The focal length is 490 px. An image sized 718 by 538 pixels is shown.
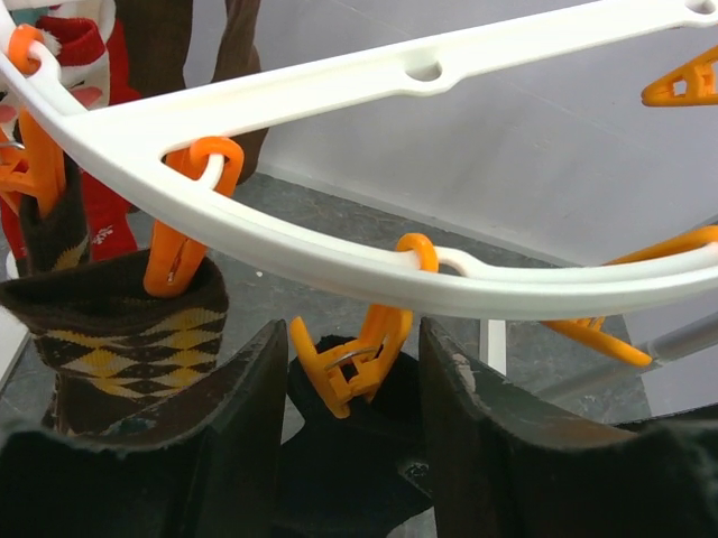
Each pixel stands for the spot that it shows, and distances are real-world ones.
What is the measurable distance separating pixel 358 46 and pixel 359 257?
0.481 m

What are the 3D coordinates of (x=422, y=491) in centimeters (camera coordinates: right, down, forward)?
(2.2, 7.9, 17.0)

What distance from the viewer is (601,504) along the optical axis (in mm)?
42

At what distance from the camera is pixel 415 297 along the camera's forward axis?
0.104 metres

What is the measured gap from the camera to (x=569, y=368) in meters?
0.719

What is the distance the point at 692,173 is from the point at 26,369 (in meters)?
0.836

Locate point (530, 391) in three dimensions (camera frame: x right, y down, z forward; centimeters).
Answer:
(23.6, 16.9, 66.6)

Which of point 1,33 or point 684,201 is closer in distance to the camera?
point 1,33

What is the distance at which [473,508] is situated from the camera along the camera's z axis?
7.4 centimetres

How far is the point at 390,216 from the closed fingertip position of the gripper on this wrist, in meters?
0.568

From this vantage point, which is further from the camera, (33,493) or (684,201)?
(684,201)

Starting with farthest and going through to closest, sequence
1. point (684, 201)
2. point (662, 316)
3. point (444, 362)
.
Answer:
point (662, 316)
point (684, 201)
point (444, 362)

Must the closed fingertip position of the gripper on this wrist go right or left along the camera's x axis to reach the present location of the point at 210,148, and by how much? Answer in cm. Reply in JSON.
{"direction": "left", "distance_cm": 3.3}

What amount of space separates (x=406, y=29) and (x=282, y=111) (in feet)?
1.447

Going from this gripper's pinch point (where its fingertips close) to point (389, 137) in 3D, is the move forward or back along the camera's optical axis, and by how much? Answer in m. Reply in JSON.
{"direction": "forward", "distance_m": 0.478}

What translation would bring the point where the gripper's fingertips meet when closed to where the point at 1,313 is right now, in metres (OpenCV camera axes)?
(-0.313, 0.020, 0.274)

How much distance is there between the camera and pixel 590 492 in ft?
0.143

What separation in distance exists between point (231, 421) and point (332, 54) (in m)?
0.521

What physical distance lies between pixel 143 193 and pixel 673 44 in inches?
23.94

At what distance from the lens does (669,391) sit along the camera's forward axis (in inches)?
30.30

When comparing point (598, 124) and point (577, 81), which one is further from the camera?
point (598, 124)

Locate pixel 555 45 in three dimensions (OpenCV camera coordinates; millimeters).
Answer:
(60, -68, 146)

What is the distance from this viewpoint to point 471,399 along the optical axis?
8.5 centimetres

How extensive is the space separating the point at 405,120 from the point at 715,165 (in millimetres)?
440

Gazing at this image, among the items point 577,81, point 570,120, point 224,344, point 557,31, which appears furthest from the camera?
point 570,120

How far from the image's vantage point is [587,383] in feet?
1.525

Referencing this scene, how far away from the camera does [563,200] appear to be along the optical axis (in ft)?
2.381
